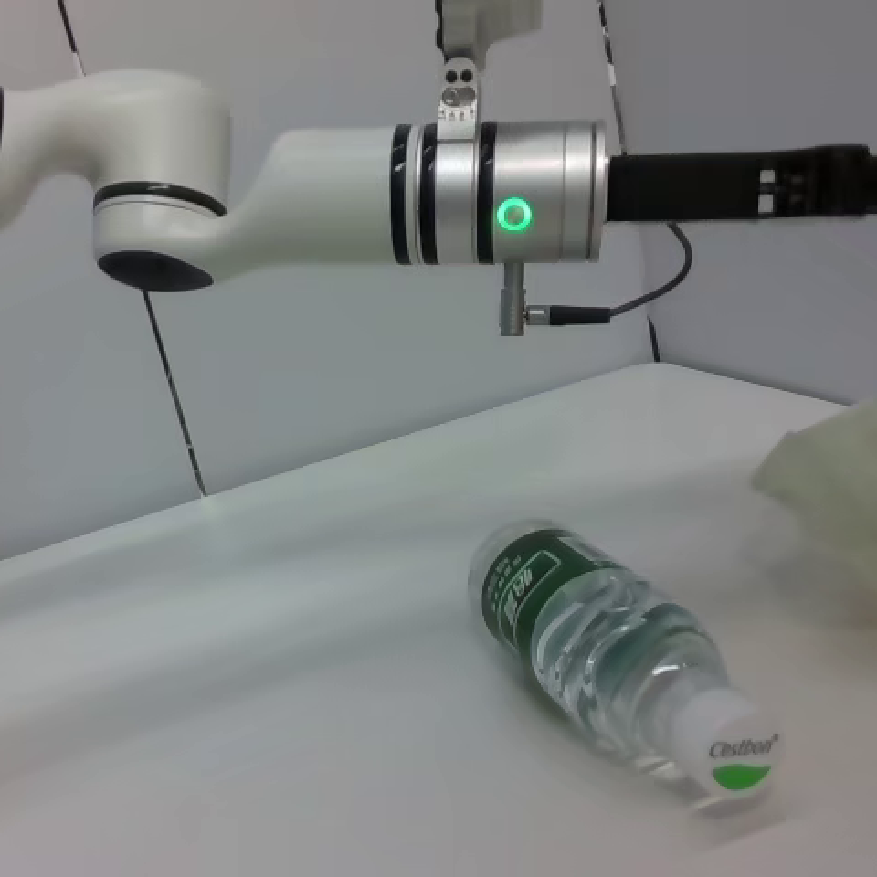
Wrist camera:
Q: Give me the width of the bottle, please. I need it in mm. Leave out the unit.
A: 59
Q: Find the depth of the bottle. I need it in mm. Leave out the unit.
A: 392
